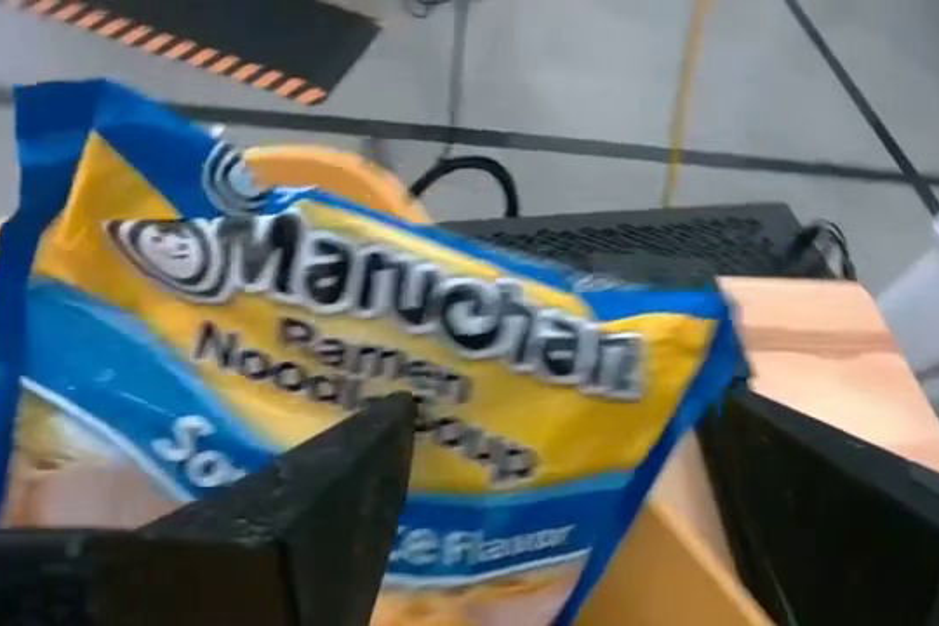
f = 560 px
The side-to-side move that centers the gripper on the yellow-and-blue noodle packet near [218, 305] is 6 cm left.
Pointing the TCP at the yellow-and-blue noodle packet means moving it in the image up.
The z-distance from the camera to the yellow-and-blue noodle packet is 10 cm.
